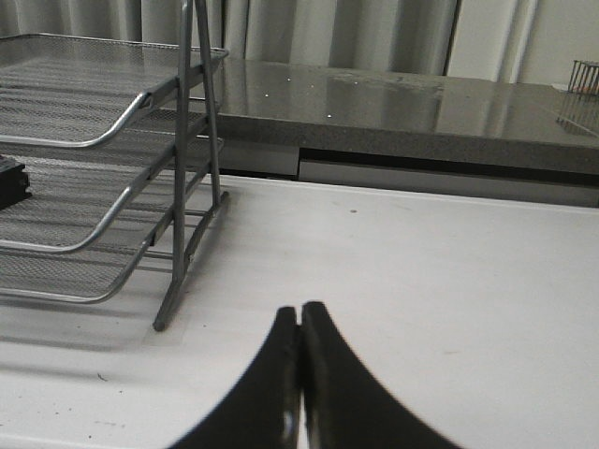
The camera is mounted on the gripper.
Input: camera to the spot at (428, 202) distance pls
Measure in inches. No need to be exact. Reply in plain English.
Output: The distance from the camera to the spot at (428, 202) is 26 inches.
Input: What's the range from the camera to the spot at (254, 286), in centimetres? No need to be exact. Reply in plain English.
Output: The spot at (254, 286) has a depth from the camera of 45 centimetres.
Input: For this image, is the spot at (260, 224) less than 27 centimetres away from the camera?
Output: No
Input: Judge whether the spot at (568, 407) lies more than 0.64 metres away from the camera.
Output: No
